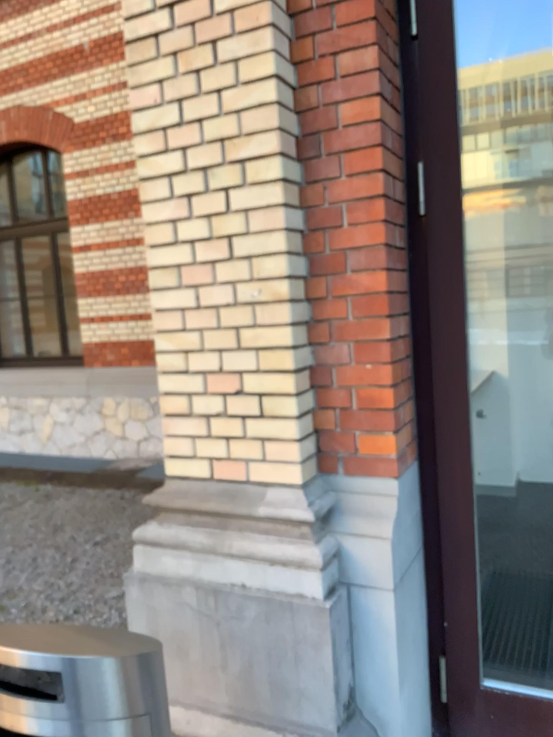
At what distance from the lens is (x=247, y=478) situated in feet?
6.40

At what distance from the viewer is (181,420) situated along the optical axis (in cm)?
207

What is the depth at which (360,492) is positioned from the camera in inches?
73.9

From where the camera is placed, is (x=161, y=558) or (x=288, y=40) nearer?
(x=288, y=40)

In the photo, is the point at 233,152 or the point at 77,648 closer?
the point at 77,648

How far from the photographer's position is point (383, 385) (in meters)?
1.90

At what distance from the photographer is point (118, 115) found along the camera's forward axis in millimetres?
2029

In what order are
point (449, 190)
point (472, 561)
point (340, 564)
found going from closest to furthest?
point (340, 564), point (449, 190), point (472, 561)

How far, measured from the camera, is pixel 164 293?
2.02 m

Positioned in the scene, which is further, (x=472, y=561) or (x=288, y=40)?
(x=472, y=561)

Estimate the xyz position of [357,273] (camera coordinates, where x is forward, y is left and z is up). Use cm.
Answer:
(184, -24, 26)

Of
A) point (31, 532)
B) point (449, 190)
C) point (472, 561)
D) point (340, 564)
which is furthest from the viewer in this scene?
point (31, 532)

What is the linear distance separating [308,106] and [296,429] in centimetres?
97

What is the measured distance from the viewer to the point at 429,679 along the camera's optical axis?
2.14 metres

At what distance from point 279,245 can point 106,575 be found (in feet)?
9.75

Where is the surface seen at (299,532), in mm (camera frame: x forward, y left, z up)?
(1835, -72, -509)

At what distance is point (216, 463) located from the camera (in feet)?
6.59

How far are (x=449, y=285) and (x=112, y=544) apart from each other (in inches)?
134

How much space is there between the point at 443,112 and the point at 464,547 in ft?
4.58

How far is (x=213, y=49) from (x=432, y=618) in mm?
1947

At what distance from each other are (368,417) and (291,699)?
87 cm

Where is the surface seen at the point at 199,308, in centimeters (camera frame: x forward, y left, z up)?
(197, 24, 17)

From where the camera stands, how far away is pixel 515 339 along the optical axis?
4.62 m
